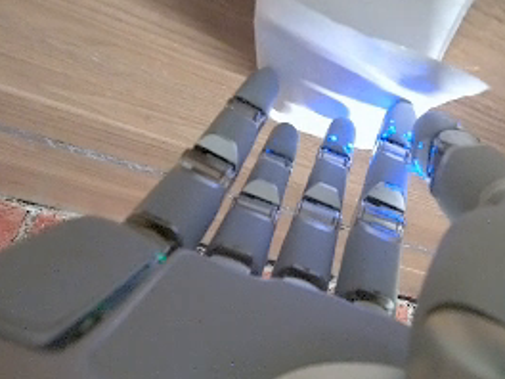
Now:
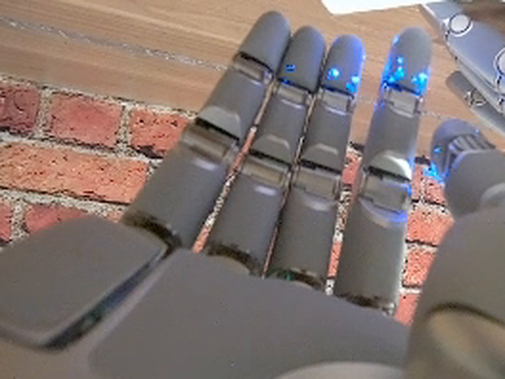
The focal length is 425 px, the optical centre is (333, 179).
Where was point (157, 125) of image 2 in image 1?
hidden
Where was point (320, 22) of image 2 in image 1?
hidden
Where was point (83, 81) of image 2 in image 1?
out of view
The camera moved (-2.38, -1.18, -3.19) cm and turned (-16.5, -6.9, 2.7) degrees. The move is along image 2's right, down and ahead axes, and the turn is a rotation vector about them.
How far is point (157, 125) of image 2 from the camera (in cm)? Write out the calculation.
In image 1: hidden, so can't triangulate
Depth by eye ≈ 60.3 cm
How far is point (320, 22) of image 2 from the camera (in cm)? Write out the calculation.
In image 1: hidden, so can't triangulate
Depth by eye ≈ 26.2 cm
